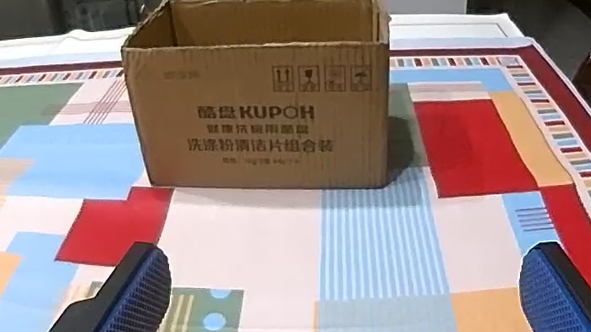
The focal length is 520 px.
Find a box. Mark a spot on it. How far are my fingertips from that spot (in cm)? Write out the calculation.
Where the fingertips would meet: pixel (349, 244), depth ≈ 12.9 cm
Box: pixel (245, 89), depth ≈ 42.5 cm
Forward = object depth − fingertip depth = 42.5 − 12.9 = 29.6 cm
Right of the fingertips ≈ -8.3 cm
Down from the fingertips ≈ -4.6 cm
Distance = √(forward² + right² + down²) = √(29.6² + (-8.3)² + (-4.6)²) = 31.1 cm
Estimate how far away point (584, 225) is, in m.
0.420
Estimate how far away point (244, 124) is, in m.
0.442
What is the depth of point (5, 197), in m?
0.466
